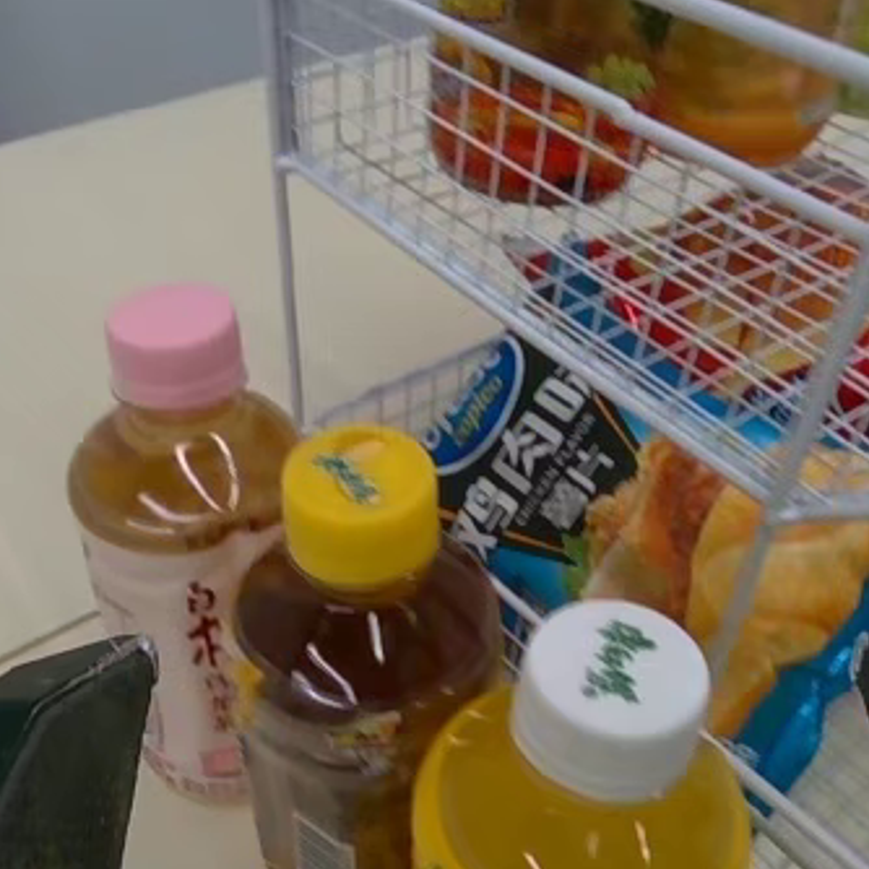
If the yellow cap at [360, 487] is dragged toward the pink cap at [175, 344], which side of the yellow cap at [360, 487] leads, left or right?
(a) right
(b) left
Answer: b
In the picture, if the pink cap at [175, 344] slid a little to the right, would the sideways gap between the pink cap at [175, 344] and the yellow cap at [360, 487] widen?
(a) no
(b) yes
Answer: a
